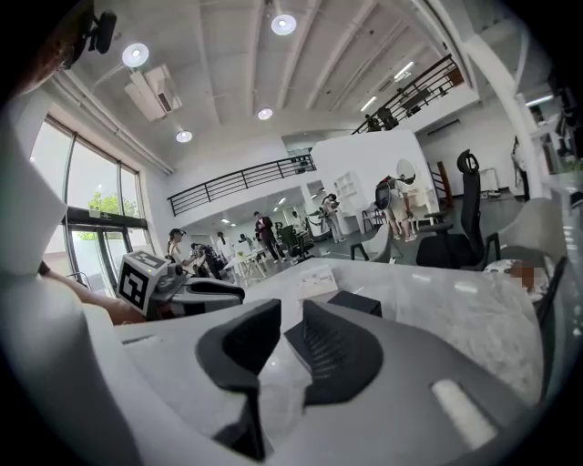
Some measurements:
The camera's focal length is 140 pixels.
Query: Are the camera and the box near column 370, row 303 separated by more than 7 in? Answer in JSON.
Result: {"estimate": true}
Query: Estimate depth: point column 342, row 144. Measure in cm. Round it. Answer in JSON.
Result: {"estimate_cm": 387}
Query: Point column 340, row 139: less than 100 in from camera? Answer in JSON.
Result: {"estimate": false}
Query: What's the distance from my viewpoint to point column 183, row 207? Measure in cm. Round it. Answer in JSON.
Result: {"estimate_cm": 441}
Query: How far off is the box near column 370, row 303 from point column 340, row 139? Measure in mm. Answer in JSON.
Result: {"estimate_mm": 4956}
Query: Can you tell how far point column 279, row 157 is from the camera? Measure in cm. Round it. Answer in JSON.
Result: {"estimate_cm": 538}
